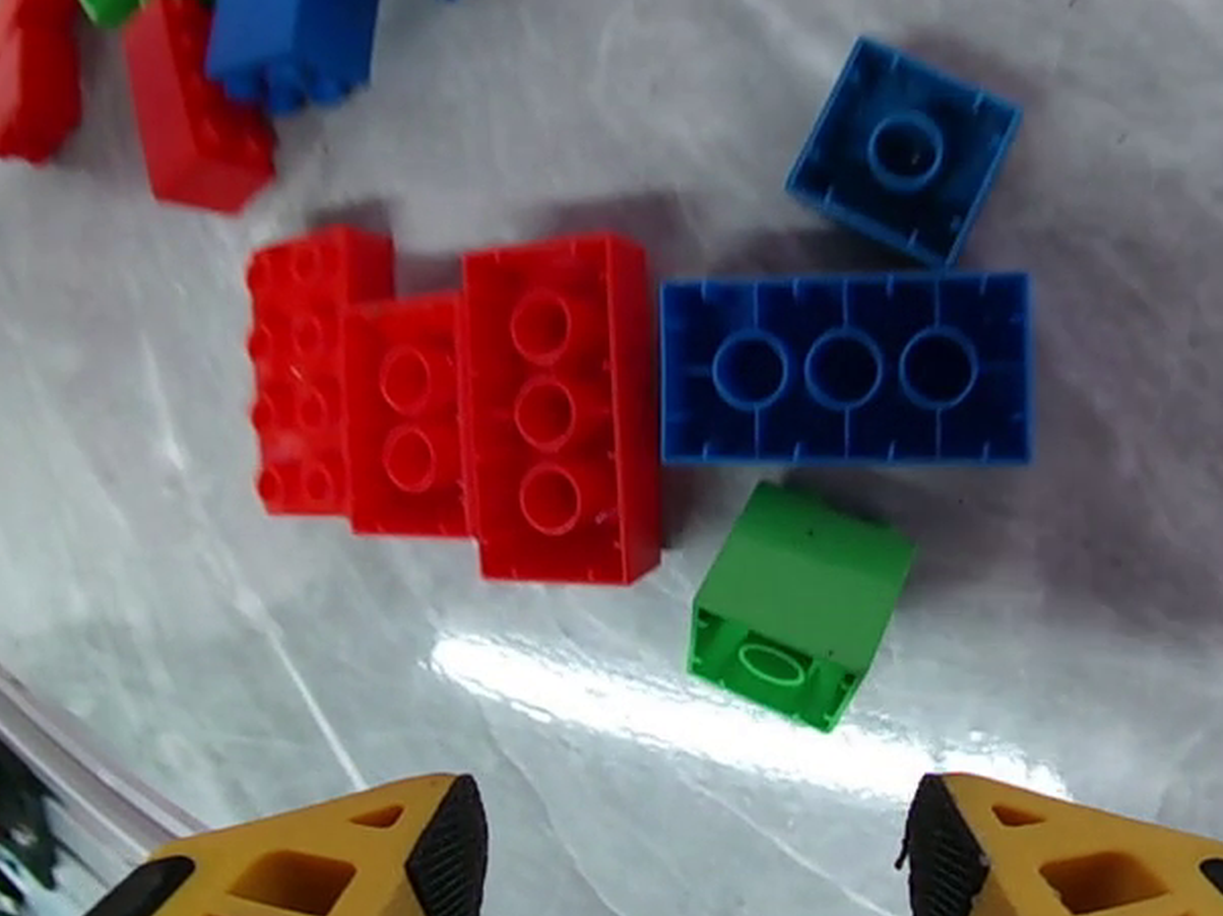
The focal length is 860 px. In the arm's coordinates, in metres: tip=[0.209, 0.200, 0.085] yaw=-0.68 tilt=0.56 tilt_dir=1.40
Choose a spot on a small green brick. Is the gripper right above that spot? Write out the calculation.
Small green brick: pixel (799, 602)
Going straight down, the gripper lands at: (798, 668)
Offset right in the picture ≈ 0.001 m
Offset up in the picture ≈ 0.014 m
Picture right, in the arm's axes = (cos(yaw), sin(yaw)) = (cos(-0.68), sin(-0.68)) = (0.778, -0.629)
Picture up, in the arm's axes = (-sin(yaw), cos(yaw)) = (0.629, 0.778)
Move = offset right * picture right + offset up * picture up = 0.001 * (0.778, -0.629) + 0.014 * (0.629, 0.778) = (0.010, 0.010) m
New position = tip + move = (0.209, 0.200) + (0.010, 0.010) = (0.219, 0.210) m
Distance to move = sqrt(0.010^2 + 0.010^2) = 0.014 m
Lined up (within 0.02 m)? 0.014 < 0.02, so yes
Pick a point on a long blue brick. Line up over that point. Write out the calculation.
Long blue brick: pixel (844, 372)
Going straight down, the gripper lands at: (798, 668)
Offset right in the picture ≈ 0.008 m
Offset up in the picture ≈ 0.053 m
Picture right, in the arm's axes = (cos(yaw), sin(yaw)) = (cos(-0.68), sin(-0.68)) = (0.778, -0.629)
Picture up, in the arm's axes = (-sin(yaw), cos(yaw)) = (0.629, 0.778)
Move = offset right * picture right + offset up * picture up = 0.008 * (0.778, -0.629) + 0.053 * (0.629, 0.778) = (0.040, 0.036) m
New position = tip + move = (0.209, 0.200) + (0.040, 0.036) = (0.249, 0.236) m
Distance to move = sqrt(0.040^2 + 0.036^2) = 0.054 m
Lined up before moving (within 0.02 m)? 0.054 >= 0.02, so no
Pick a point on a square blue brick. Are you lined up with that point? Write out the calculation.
Square blue brick: pixel (905, 147)
Going straight down, the gripper lands at: (798, 668)
Offset right in the picture ≈ 0.019 m
Offset up in the picture ≈ 0.091 m
Picture right, in the arm's axes = (cos(yaw), sin(yaw)) = (cos(-0.68), sin(-0.68)) = (0.778, -0.629)
Picture up, in the arm's axes = (-sin(yaw), cos(yaw)) = (0.629, 0.778)
Move = offset right * picture right + offset up * picture up = 0.019 * (0.778, -0.629) + 0.091 * (0.629, 0.778) = (0.072, 0.059) m
New position = tip + move = (0.209, 0.200) + (0.072, 0.059) = (0.281, 0.259) m
Distance to move = sqrt(0.072^2 + 0.059^2) = 0.093 m
Lined up (within 0.02 m)? 0.093 >= 0.02, so no
